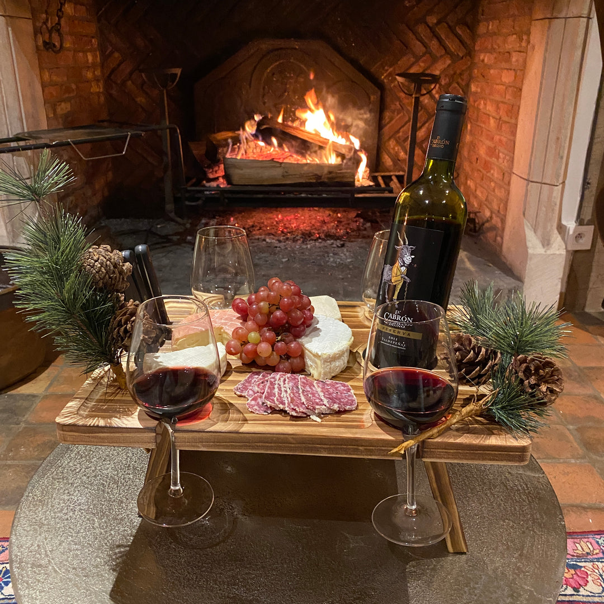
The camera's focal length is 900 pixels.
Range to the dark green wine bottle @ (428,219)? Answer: 102.2 cm
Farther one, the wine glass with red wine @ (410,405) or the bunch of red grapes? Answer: the bunch of red grapes
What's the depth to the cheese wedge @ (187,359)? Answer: 88.2 cm
